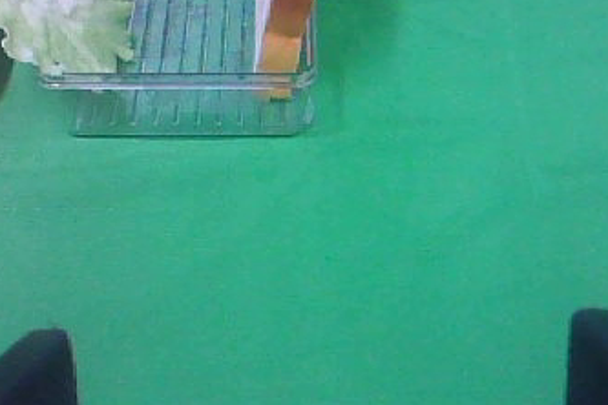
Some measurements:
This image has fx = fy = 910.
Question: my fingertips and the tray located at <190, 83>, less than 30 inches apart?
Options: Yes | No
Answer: Yes

